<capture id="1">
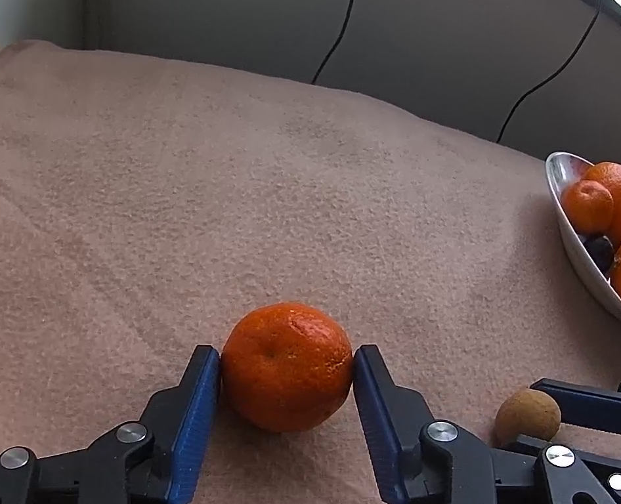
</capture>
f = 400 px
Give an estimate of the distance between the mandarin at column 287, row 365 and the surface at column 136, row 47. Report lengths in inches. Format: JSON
{"estimate_in": 16.1}
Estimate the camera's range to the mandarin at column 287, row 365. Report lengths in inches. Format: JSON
{"estimate_in": 4.3}
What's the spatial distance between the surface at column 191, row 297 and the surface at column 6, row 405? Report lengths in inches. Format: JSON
{"estimate_in": 3.1}
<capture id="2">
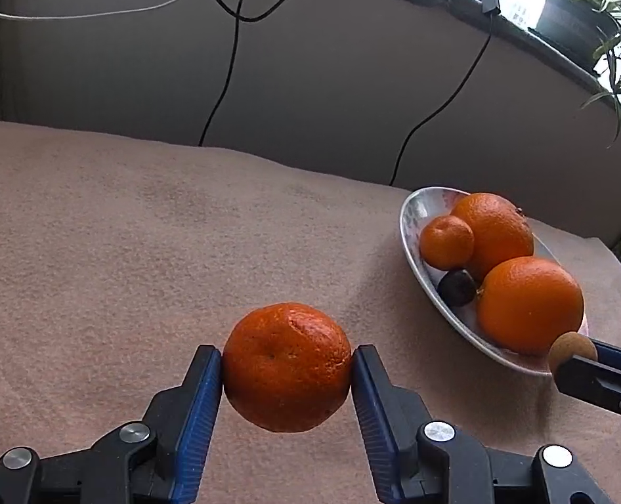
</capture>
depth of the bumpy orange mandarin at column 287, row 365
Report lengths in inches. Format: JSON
{"estimate_in": 4.3}
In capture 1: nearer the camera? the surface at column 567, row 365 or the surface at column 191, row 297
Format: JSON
{"estimate": "surface at column 191, row 297"}
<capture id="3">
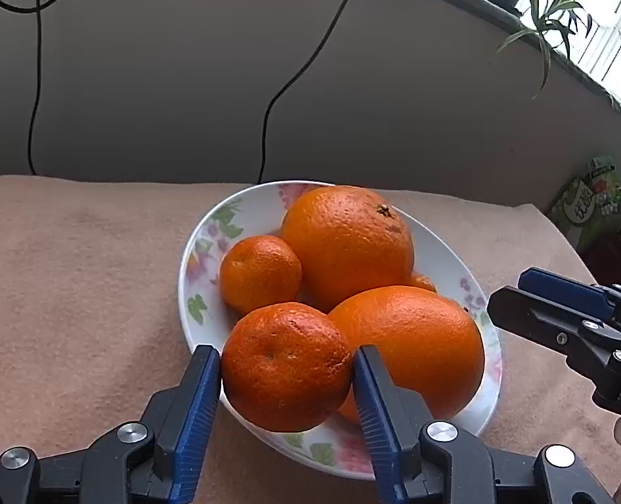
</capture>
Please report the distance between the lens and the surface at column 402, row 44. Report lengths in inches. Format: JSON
{"estimate_in": 15.4}
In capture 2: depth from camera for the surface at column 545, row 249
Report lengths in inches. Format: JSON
{"estimate_in": 12.8}
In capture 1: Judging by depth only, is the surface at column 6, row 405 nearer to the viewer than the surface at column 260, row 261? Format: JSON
{"estimate": true}
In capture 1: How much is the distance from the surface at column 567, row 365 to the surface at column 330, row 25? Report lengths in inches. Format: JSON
{"estimate_in": 14.2}
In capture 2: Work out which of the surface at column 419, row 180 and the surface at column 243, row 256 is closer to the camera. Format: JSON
{"estimate": "surface at column 243, row 256"}
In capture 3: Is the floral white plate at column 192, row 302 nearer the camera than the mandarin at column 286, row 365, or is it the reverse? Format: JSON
{"estimate": "mandarin"}
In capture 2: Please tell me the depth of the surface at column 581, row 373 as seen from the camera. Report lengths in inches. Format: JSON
{"estimate_in": 6.0}
